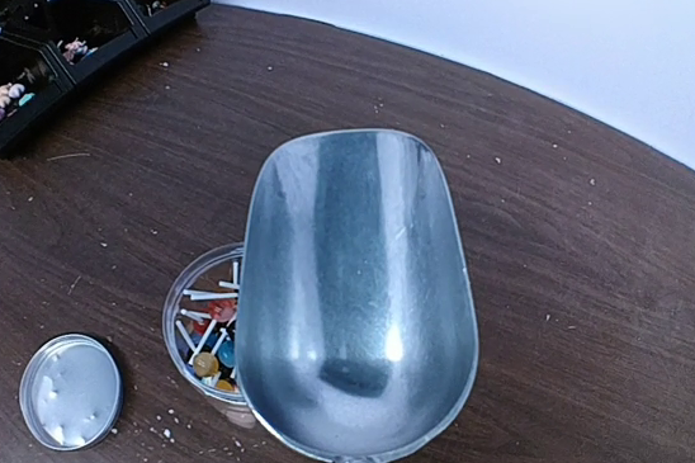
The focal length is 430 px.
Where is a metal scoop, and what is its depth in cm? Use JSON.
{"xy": [359, 336], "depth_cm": 11.9}
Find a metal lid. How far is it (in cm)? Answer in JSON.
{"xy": [71, 378], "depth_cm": 26.2}
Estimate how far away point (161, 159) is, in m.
0.38
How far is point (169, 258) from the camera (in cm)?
32.5
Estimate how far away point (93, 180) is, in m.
0.36
